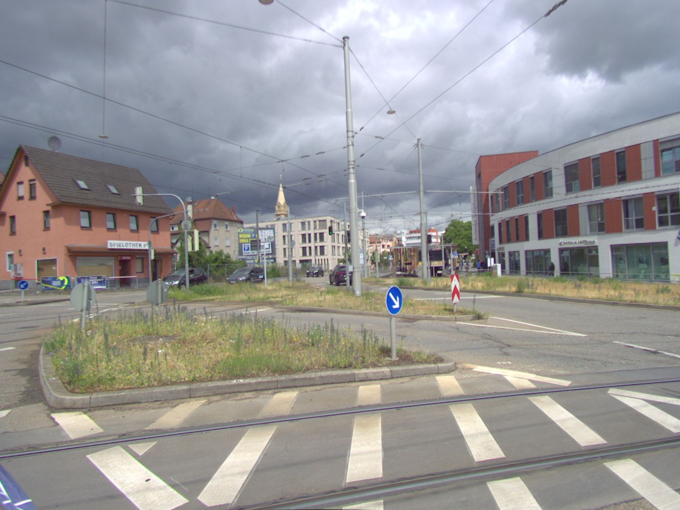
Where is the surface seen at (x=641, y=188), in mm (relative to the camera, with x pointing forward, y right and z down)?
(35115, 24278, -5259)

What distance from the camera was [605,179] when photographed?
37.6 m

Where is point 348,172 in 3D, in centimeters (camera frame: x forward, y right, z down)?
(1762, 34, -331)

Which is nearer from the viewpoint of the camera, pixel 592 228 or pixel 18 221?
pixel 18 221

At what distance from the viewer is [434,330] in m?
9.78

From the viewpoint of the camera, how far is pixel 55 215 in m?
30.6

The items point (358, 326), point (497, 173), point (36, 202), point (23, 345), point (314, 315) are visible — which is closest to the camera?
point (23, 345)

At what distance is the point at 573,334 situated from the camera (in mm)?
9277

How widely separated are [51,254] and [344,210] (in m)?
24.5

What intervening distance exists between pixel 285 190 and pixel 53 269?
22453 mm

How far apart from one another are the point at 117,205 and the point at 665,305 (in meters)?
35.6

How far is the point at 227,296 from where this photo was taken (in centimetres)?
2329

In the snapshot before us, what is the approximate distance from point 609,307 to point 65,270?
108ft

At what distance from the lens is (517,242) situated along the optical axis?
162ft

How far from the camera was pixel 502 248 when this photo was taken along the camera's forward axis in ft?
175

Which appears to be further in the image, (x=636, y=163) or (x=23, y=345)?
(x=636, y=163)

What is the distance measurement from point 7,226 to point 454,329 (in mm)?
37888

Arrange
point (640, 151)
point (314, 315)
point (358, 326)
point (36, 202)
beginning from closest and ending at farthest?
1. point (358, 326)
2. point (314, 315)
3. point (36, 202)
4. point (640, 151)

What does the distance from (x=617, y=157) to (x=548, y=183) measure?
7333 mm

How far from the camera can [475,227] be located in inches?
2604

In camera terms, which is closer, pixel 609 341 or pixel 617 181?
pixel 609 341

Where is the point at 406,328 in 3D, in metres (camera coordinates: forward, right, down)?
(10.21, 1.59, 1.71)

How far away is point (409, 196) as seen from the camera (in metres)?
31.5
